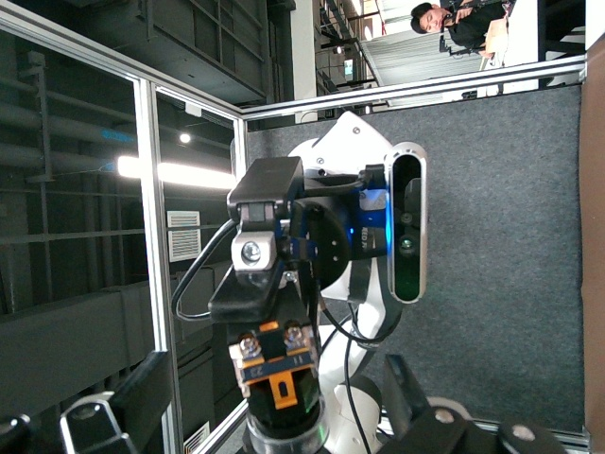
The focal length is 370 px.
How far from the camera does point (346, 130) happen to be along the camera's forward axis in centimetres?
27.5

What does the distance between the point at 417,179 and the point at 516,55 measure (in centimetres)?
233.5

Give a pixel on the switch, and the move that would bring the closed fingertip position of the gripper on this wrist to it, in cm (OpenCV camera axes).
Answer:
(278, 374), offset (0.1, -0.4, -2.5)

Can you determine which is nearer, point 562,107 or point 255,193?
point 255,193

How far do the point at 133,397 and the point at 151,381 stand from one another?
1.4 cm

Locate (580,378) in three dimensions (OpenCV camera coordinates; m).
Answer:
(0.886, 0.482, 1.164)

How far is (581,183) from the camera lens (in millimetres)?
1125

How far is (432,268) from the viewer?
134.1 cm

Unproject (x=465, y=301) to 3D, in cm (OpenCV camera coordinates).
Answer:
(57.4, 25.9, 130.1)

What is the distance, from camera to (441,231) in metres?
1.32

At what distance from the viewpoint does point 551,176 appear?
1.17 m

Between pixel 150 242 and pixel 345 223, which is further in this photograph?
pixel 150 242

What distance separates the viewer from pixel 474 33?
99.71 inches

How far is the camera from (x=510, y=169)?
4.008 feet

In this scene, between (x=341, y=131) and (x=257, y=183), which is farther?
(x=341, y=131)

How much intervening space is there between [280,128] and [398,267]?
4.449ft

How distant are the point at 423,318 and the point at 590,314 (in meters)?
0.50

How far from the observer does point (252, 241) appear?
0.497ft
